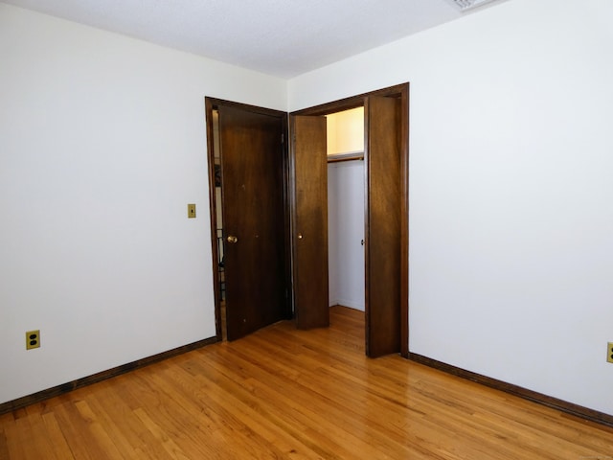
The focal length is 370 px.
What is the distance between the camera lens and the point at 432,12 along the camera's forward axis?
7.56ft

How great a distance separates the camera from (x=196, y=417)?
2115mm

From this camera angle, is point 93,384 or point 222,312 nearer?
point 93,384

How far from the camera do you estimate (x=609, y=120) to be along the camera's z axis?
1.90 metres

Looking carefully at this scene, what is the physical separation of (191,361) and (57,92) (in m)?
2.08

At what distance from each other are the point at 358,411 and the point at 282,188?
217 centimetres

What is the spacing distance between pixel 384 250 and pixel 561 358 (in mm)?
1279

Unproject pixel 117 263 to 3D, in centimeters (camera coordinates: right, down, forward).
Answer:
(-135, 24, 261)

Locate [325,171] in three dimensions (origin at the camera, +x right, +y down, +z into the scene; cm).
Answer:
(17, -55, 343)

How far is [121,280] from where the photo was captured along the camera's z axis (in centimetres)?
263

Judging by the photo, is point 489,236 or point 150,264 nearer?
point 489,236

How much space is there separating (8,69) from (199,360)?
89.4 inches

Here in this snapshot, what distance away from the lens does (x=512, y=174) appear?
2.23 metres

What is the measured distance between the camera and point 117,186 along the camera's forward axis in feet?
8.49

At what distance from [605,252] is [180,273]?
281 centimetres

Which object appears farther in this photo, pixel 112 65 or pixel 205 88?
pixel 205 88

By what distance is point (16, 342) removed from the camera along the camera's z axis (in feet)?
7.28

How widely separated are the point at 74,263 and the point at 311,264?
1888 millimetres

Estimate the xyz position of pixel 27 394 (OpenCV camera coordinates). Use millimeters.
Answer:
(-1720, 1012, 2256)

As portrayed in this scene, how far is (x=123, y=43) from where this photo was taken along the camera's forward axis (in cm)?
258

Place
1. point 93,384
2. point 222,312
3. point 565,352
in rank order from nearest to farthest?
point 565,352 < point 93,384 < point 222,312

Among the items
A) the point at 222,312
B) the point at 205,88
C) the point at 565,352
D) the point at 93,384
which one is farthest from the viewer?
the point at 222,312

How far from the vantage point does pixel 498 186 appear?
2289 mm
